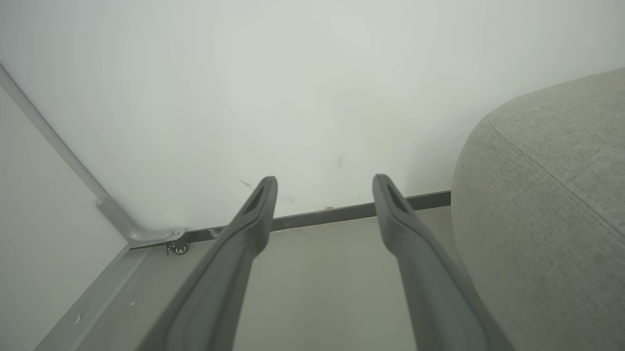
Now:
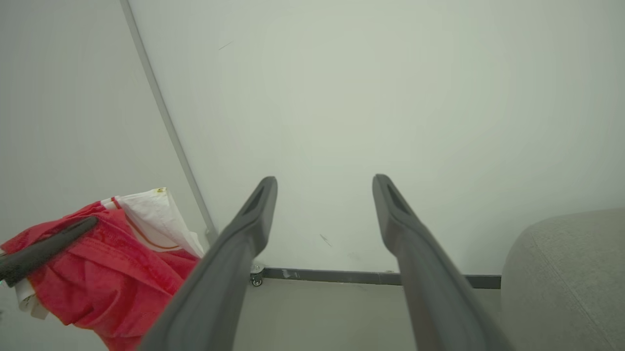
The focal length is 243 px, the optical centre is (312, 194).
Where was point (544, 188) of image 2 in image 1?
[495, 74]
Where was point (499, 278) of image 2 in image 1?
[448, 193]
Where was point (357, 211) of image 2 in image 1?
[277, 141]
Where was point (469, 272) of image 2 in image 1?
[411, 193]
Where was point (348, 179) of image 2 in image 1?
[255, 97]
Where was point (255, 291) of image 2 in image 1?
[181, 259]
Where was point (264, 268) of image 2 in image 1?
[186, 232]
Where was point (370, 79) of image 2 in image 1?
out of view
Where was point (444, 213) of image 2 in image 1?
[381, 126]
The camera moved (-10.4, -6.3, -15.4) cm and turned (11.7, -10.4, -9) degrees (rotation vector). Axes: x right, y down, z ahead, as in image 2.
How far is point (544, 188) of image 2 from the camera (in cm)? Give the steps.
Match in image 1: (495, 74)
Lens distortion: too large to triangulate
Depth by eye: about 56.2 cm
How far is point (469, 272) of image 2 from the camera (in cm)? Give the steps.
Match in image 1: (411, 193)
Lens distortion: small
With the camera's turn undone = (411, 193) rotated by (-11.7, 10.4, 9) degrees = (466, 267)
Disparity in y = 267 - 272 = -5 px, too small to triangulate
Depth by eye: about 72.1 cm
